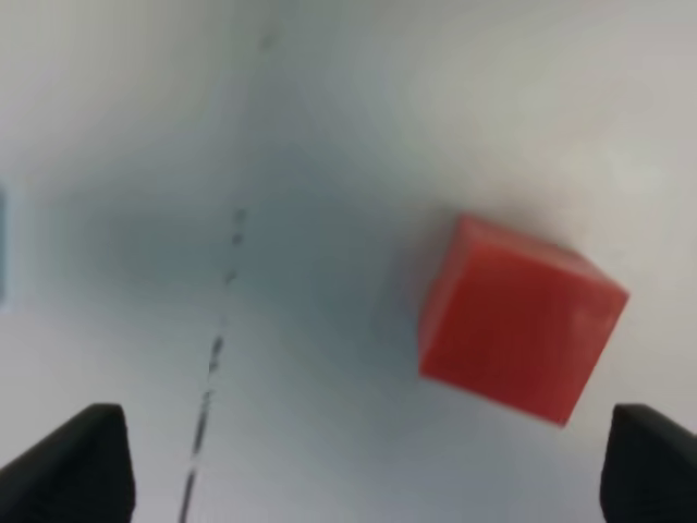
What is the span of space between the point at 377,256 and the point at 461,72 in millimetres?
63

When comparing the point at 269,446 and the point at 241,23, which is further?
the point at 269,446

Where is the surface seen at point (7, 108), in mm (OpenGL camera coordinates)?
(-112, 50, -214)

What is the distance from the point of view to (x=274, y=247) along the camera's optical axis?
217 mm

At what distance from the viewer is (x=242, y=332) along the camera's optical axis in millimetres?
225

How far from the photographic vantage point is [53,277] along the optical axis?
0.742 feet

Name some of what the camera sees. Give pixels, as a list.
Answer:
- red cube [517,316]

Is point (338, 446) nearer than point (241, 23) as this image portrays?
No

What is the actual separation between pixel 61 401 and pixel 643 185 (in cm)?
21.0

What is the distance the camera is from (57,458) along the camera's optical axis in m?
0.101

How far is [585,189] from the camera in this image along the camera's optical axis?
0.208m

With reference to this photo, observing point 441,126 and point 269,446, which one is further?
point 269,446

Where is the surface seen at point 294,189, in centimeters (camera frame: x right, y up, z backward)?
(-1.9, 2.5, -21.2)

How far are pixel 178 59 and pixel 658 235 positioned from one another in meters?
0.160

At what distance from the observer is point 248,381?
23.0cm

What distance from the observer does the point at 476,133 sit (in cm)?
20.5

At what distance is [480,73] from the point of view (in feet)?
0.659
